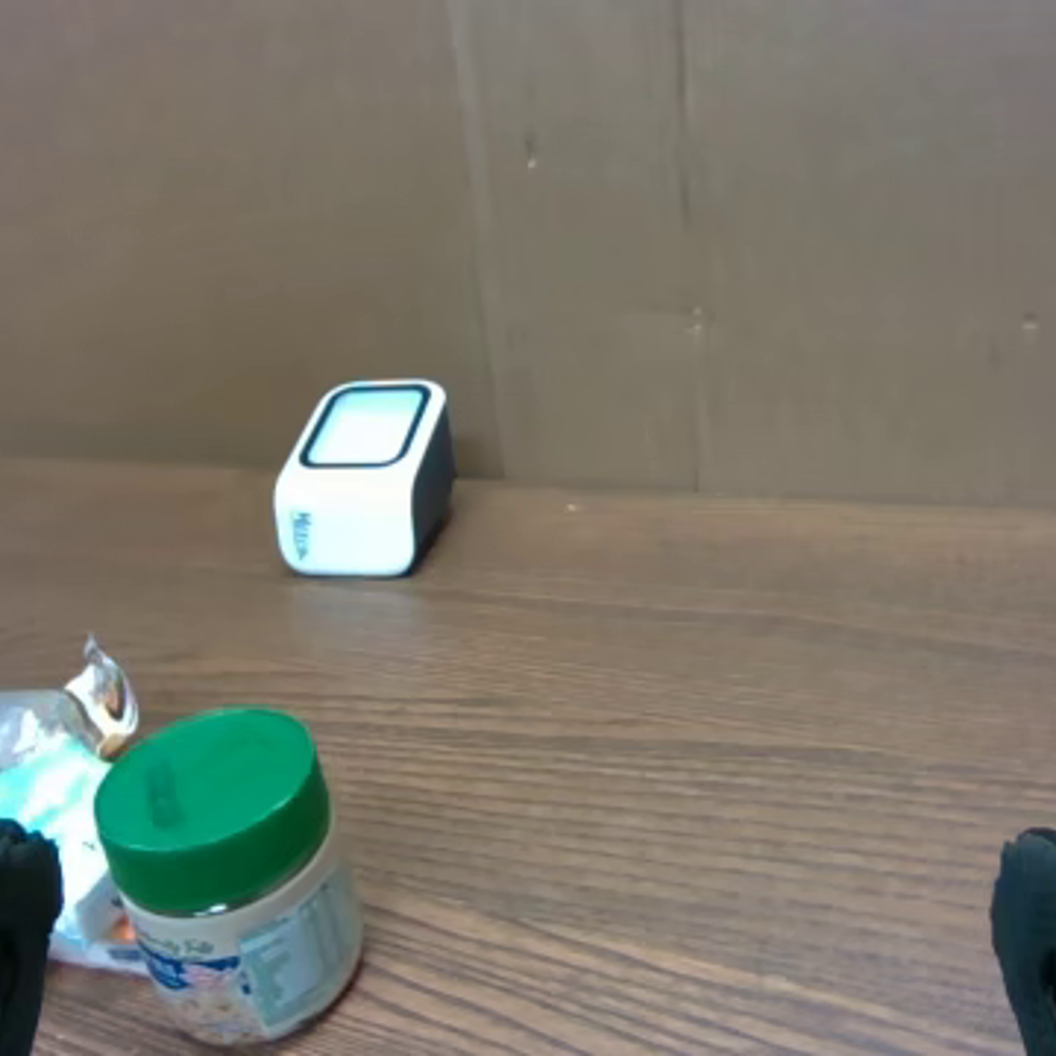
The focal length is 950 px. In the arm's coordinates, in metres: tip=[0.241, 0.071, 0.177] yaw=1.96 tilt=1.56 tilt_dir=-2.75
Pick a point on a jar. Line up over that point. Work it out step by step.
Jar: pixel (215, 819)
Where the gripper would land: below the image
Error right in the image ~ -0.103 m
Error up in the image ~ 0.133 m
Image right, in the arm's axes = (cos(yaw), sin(yaw)) = (cos(1.96), sin(1.96)) = (-0.379, 0.925)
Image up, in the arm's axes = (-sin(yaw), cos(yaw)) = (-0.925, -0.379)
Move = error right * image right + error up * image up = -0.103 * (-0.379, 0.925) + 0.133 * (-0.925, -0.379) = (-0.084, -0.146) m
New position = tip + move = (0.241, 0.071) + (-0.084, -0.146) = (0.157, -0.075) m
Distance to move = sqrt((-0.084)**2 + (-0.146)**2) = 0.168 m
Lined up before moving (within 0.02 m)? 0.168 >= 0.02, so no
